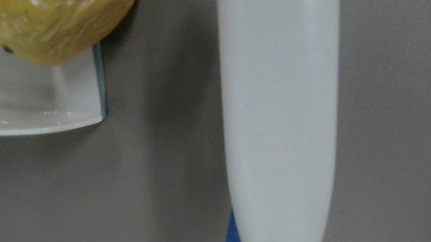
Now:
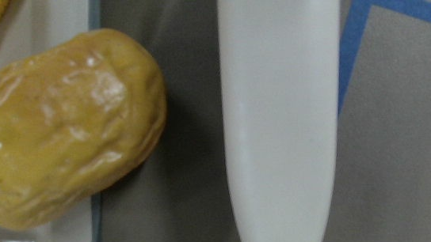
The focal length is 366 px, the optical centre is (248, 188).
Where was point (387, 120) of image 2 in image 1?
out of view
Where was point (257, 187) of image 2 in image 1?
moved
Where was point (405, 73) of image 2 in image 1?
out of view
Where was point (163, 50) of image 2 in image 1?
out of view
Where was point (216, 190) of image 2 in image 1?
[198, 33]
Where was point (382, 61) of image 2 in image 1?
out of view
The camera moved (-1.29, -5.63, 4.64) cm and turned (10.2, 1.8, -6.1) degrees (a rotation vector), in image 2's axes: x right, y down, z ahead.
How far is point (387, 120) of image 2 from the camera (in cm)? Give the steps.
Match in image 1: out of view, so can't triangulate
Depth by eye ~ 18.2 cm
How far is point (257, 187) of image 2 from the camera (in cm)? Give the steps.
Match in image 1: it moved, so can't triangulate
Depth by eye ~ 11.2 cm
